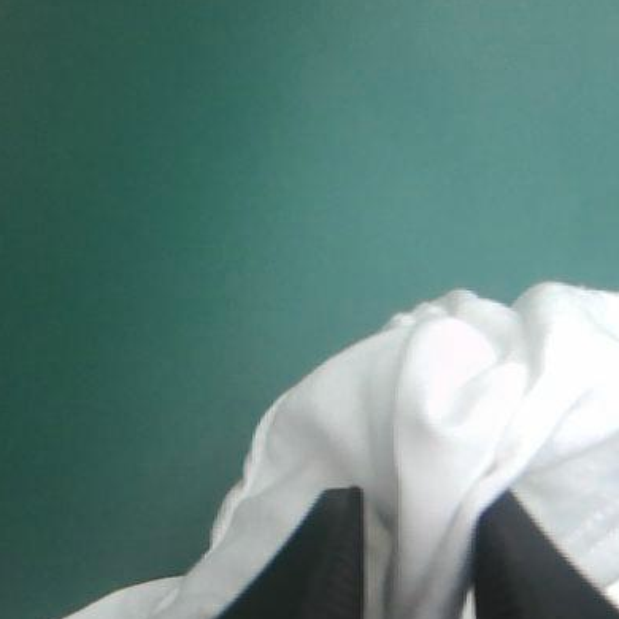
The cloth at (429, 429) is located 2.2 cm from the end effector's fingertips.
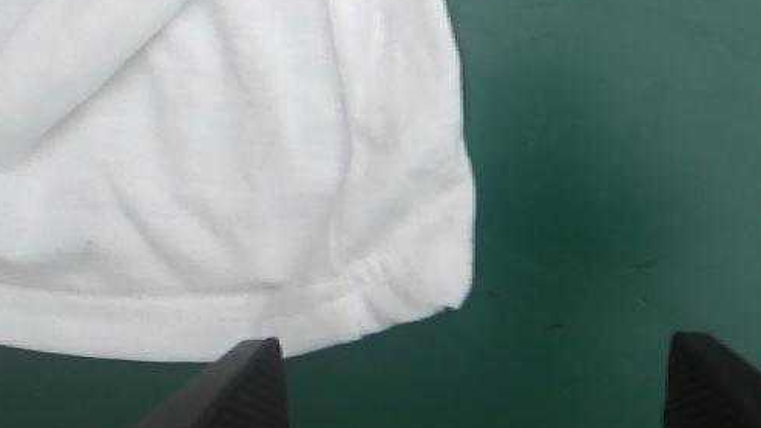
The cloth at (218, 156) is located 12.9 cm from the end effector's fingertips.
